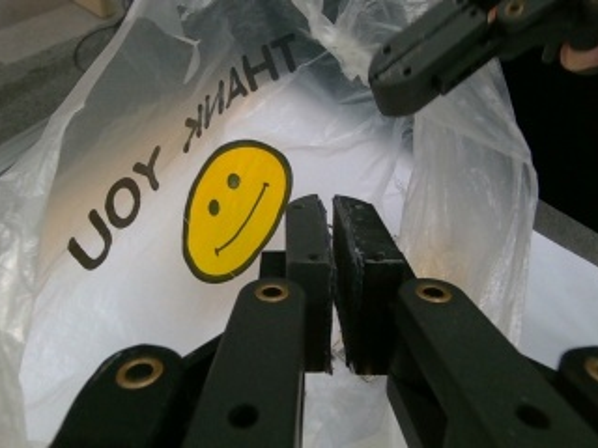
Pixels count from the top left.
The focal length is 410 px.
The point at 412,411 is at a depth of 70 millimetres.
Relative to the camera, the point at 415,323 sits at a depth of 66 millimetres.
Relative to the camera, the point at 352,303 sits at a depth of 84 millimetres.
